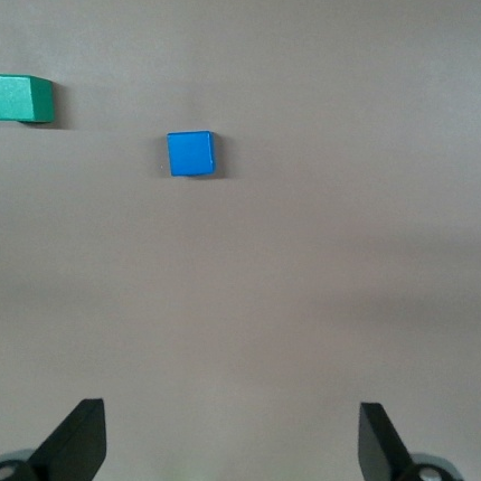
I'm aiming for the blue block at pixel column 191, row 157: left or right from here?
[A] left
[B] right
A
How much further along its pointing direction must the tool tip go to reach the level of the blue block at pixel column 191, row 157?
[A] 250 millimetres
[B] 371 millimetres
B
